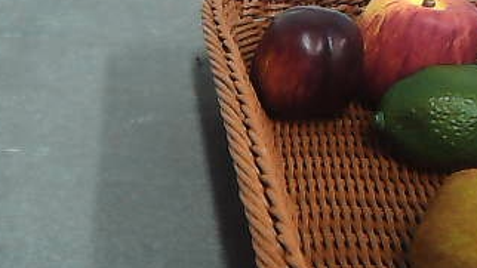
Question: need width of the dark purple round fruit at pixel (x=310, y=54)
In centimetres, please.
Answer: 6.1 cm

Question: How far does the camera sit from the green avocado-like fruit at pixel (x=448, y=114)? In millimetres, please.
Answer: 333 mm

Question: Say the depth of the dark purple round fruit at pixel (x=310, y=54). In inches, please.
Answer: 14.4 in

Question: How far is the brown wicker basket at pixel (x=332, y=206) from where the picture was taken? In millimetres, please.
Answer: 328 mm

